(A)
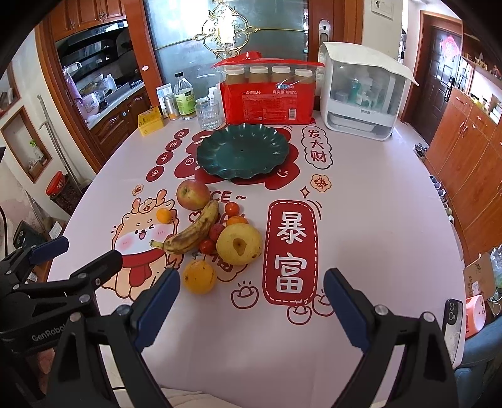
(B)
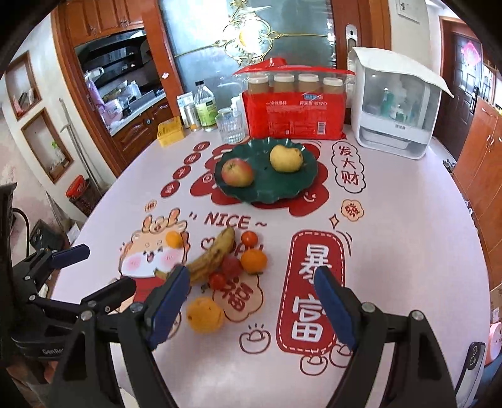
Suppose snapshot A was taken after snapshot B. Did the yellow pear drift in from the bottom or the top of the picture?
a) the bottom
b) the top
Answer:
b) the top
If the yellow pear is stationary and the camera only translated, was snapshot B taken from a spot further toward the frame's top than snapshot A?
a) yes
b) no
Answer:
b) no
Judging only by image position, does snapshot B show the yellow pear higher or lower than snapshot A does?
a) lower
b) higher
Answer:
b) higher
